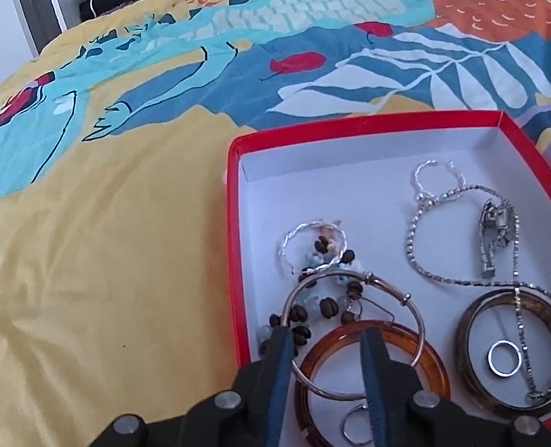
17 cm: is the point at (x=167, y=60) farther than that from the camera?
yes
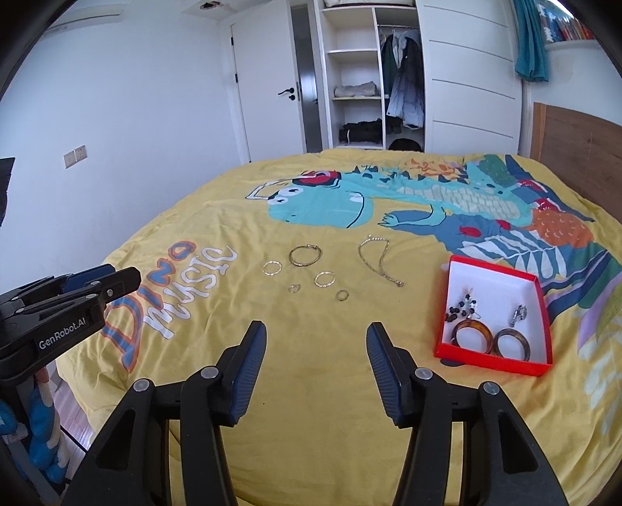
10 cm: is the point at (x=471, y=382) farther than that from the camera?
yes
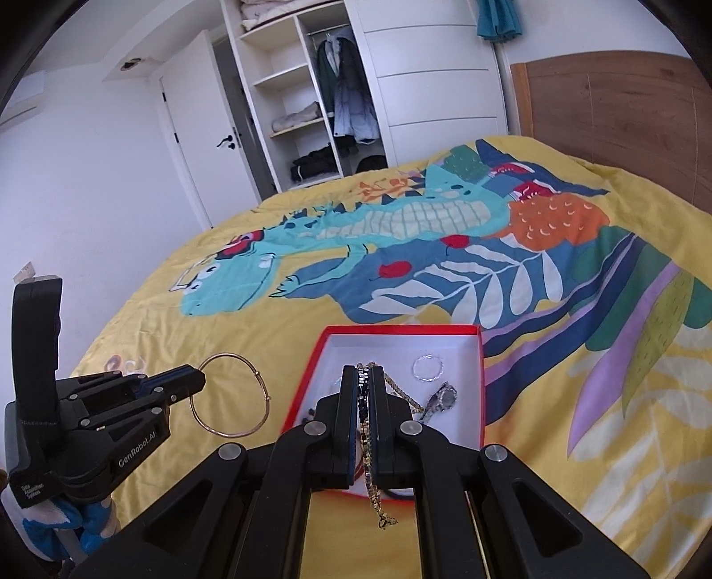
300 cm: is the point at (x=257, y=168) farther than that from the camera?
no
